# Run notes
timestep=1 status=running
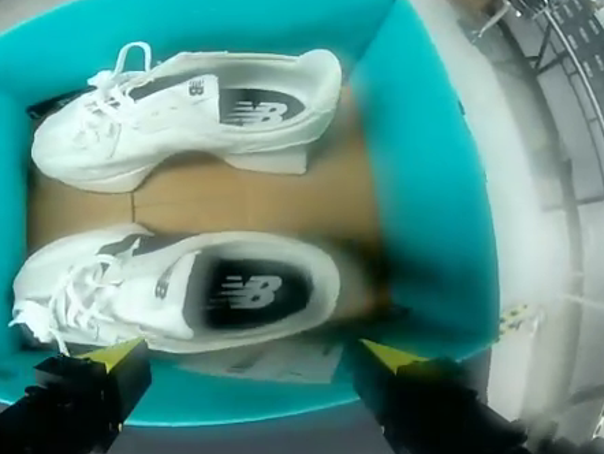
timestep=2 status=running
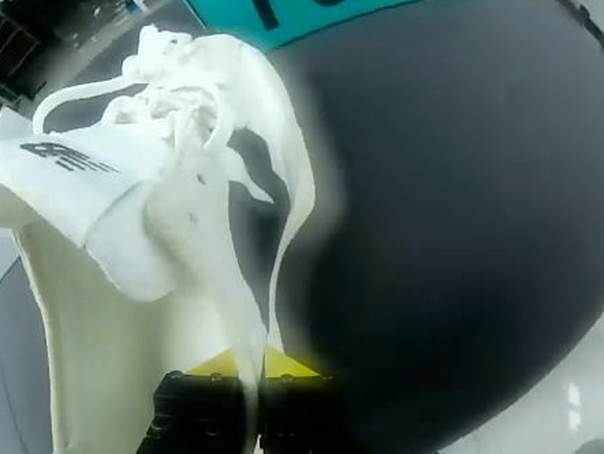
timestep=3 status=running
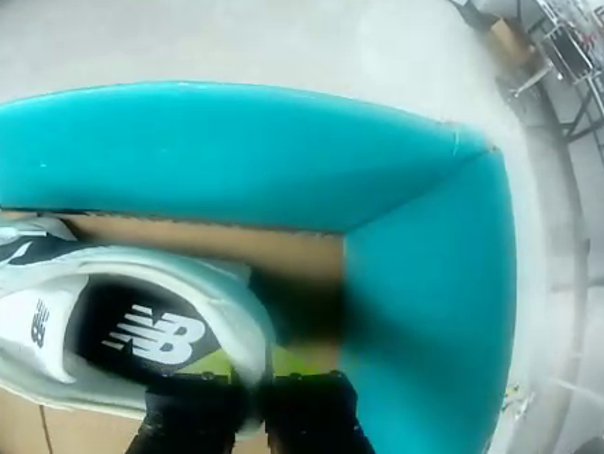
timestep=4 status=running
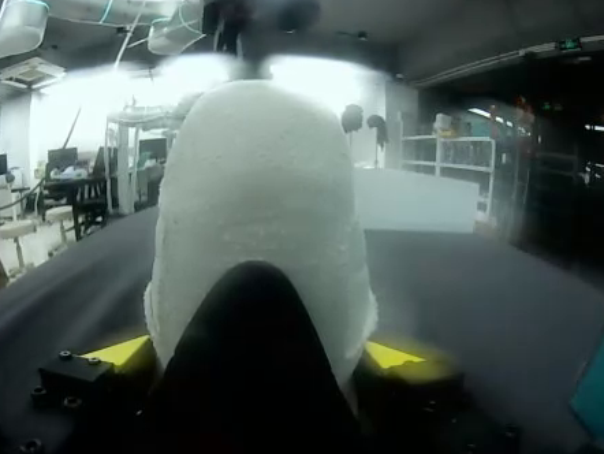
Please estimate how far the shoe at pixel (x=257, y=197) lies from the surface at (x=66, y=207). A string stretched from the shoe at pixel (x=257, y=197) to the surface at (x=66, y=207) would measure 3.094 metres.
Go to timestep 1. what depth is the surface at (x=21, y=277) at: The surface at (x=21, y=277) sits 0.160 metres from the camera.
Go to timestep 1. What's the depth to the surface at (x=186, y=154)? The camera's distance to the surface at (x=186, y=154) comes out to 0.265 metres.
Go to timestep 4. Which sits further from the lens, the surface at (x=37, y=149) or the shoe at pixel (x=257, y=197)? Between the shoe at pixel (x=257, y=197) and the surface at (x=37, y=149), the one lying at greater depth is the surface at (x=37, y=149).
